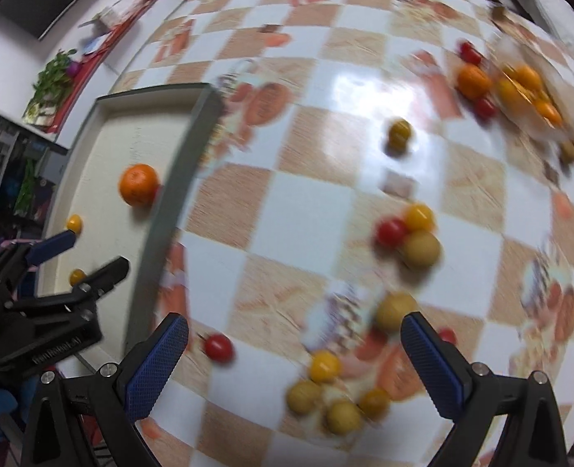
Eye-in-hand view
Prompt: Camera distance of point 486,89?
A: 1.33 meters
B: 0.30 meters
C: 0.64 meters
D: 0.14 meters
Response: D: 0.14 meters

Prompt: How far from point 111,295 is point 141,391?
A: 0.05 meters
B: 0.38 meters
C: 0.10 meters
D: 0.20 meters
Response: D: 0.20 meters

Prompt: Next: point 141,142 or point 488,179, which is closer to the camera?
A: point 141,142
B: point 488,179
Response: B: point 488,179

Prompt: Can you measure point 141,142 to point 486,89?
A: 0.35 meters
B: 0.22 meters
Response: A: 0.35 meters

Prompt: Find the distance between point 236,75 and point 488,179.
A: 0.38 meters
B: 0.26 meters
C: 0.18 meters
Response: B: 0.26 meters

